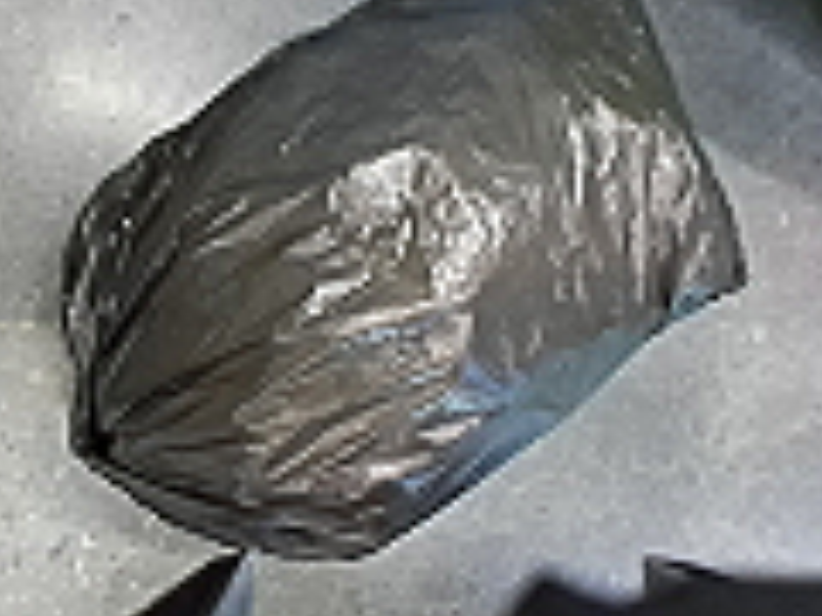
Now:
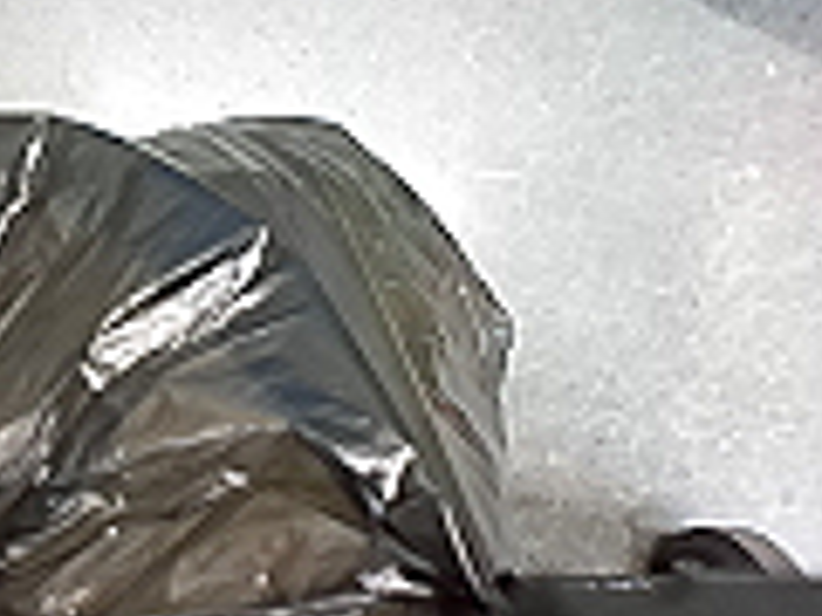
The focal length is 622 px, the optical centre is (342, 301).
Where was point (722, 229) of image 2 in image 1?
[722, 396]
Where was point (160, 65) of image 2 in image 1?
hidden
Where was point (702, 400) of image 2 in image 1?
hidden
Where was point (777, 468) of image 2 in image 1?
out of view
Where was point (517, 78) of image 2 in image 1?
hidden
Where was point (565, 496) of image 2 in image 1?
out of view
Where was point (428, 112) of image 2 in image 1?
hidden
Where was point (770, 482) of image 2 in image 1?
out of view
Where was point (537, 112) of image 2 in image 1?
hidden
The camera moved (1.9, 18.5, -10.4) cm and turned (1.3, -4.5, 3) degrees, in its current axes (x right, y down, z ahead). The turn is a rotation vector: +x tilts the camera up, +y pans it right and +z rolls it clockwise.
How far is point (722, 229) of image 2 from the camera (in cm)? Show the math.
Same point in image 1: (722, 396)
Lens distortion: small
Without the rotation = (722, 396) rotated by (-1.3, 4.5, -3) degrees = (799, 394)
Disparity in y = 394 - 229 = 165 px
Pixels from centre = 394 - 301 = 93 px
Depth = (focal length * move down - pixels from centre * move ahead) / disparity = (622 * 18.5 - 93 * (-10.4)) / 165 = (11507 - (-967.2)) / 165 = 12474.2 / 165 = 75.6 cm
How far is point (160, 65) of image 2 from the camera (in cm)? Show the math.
Same point in image 1: hidden, so can't triangulate
Depth: about 52.0 cm
